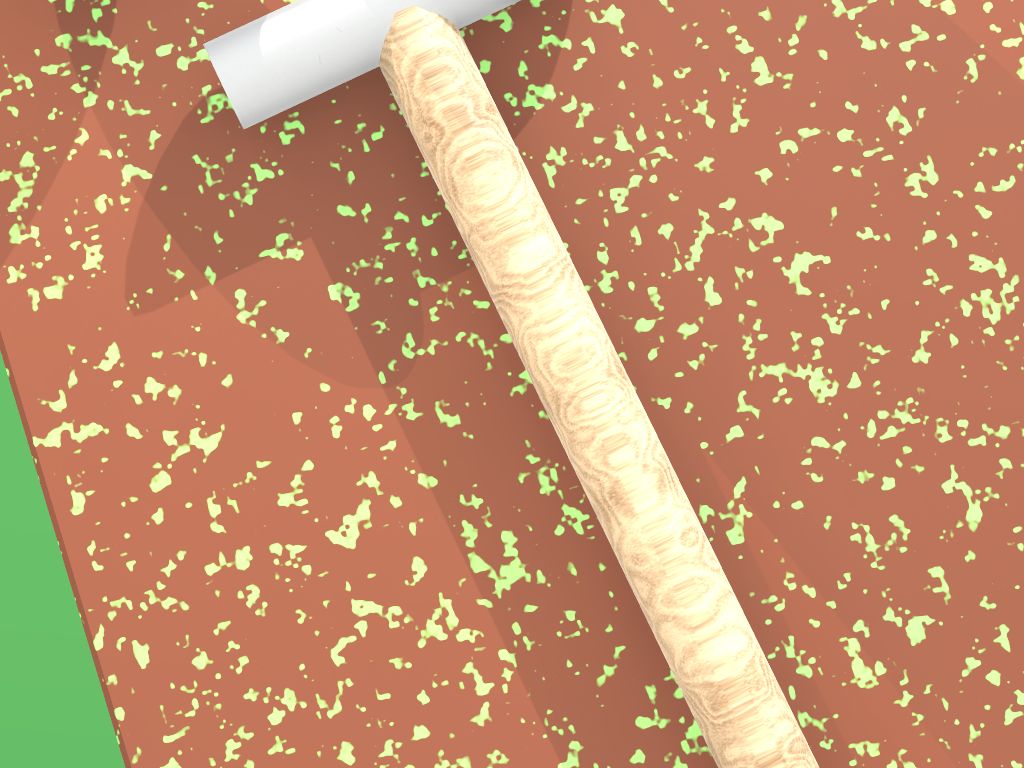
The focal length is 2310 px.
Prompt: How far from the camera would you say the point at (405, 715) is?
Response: Approx. 64.7 centimetres.

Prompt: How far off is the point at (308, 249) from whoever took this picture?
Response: Approx. 66.3 centimetres.

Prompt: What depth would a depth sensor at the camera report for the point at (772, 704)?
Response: Approx. 62.4 centimetres.

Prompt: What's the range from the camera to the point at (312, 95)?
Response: Approx. 65.4 centimetres.

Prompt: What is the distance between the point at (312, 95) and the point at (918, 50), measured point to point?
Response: Approx. 17.6 centimetres.

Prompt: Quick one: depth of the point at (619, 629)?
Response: Approx. 64.9 centimetres.

